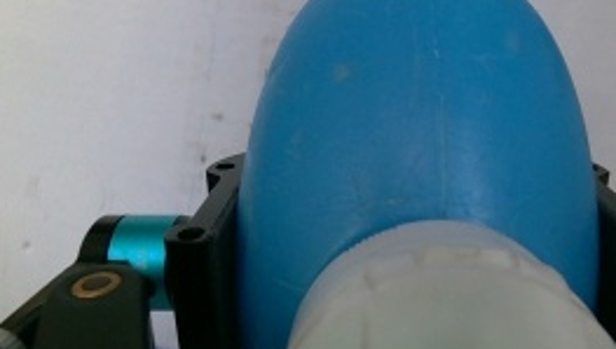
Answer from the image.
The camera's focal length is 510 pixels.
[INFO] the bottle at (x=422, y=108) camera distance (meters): 0.08
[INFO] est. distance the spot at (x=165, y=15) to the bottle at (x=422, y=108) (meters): 0.31
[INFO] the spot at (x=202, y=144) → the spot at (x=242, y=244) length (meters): 0.29
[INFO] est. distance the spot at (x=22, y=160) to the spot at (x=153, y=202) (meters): 0.10
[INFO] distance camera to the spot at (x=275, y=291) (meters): 0.08
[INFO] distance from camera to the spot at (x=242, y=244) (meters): 0.09
